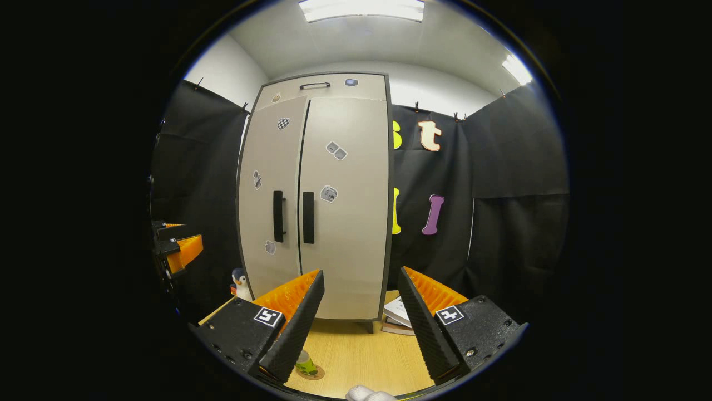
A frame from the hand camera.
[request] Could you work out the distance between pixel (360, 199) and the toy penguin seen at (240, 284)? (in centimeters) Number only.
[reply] 58.4
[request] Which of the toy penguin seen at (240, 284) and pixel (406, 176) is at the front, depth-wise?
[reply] toy penguin seen at (240, 284)
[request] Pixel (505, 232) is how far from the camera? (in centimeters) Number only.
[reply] 78.9
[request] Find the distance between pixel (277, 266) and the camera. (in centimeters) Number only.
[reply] 44.8
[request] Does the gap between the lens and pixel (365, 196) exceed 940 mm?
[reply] no
